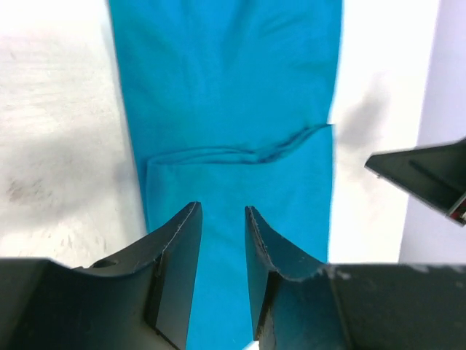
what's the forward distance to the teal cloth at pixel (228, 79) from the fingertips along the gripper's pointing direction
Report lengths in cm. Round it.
11 cm
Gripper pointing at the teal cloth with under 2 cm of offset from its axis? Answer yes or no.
yes
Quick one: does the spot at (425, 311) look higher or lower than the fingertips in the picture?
lower
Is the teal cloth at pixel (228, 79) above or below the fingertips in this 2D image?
above
